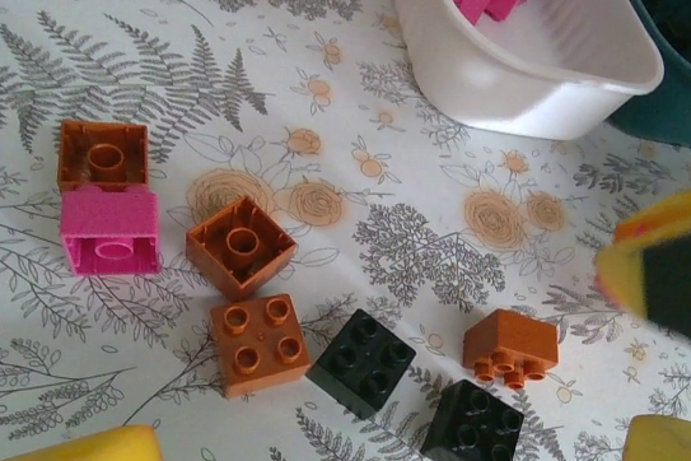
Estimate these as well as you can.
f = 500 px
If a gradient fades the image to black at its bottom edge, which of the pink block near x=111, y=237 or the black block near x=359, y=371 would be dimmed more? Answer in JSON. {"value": "the black block"}
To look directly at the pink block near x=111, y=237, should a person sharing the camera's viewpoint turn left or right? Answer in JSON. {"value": "left"}
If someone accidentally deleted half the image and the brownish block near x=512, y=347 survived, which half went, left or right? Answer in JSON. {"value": "left"}
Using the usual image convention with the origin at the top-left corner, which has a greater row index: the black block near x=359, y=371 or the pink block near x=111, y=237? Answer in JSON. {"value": "the black block"}
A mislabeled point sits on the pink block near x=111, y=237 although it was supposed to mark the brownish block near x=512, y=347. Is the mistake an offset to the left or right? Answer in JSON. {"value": "left"}
